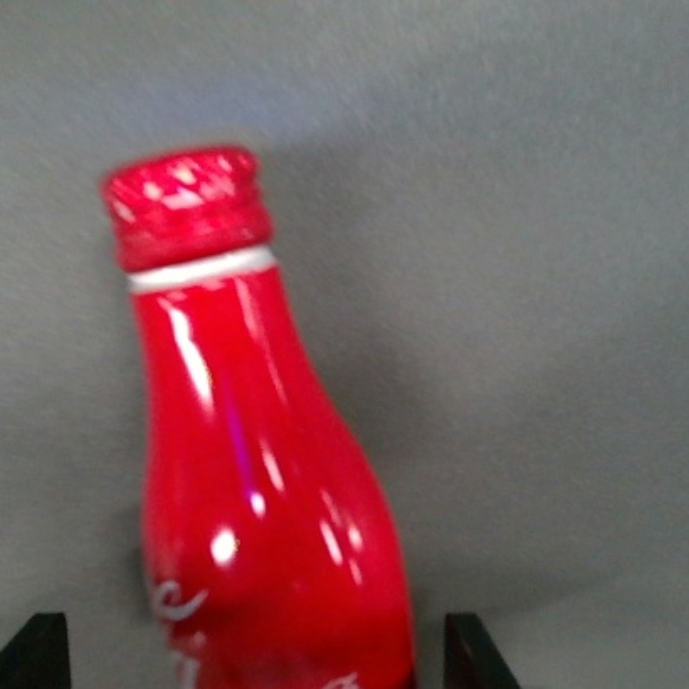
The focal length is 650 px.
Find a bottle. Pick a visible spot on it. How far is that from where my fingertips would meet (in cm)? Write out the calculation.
Where the fingertips would meet: at (249, 626), depth ≈ 15.5 cm
Bottle: at (276, 575), depth ≈ 12.5 cm
Ahead = object depth - fingertip depth = 12.5 - 15.5 = -3.0 cm
Right of the fingertips ≈ 0.7 cm
Down from the fingertips ≈ -2.0 cm
Total distance = √(ahead² + right² + down²) = √((-3.0)² + 0.7² + (-2.0)²) = 3.7 cm
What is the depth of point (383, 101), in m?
0.131
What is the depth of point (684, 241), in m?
0.141
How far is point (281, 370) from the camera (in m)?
0.125
